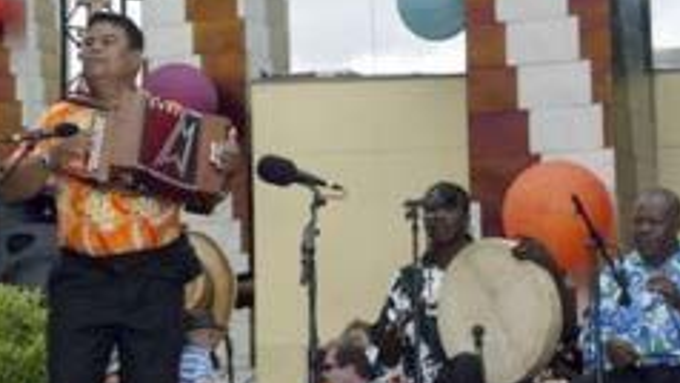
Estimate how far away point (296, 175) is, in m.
7.102
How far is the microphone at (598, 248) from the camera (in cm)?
778.1
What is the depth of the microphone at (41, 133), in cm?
684.4
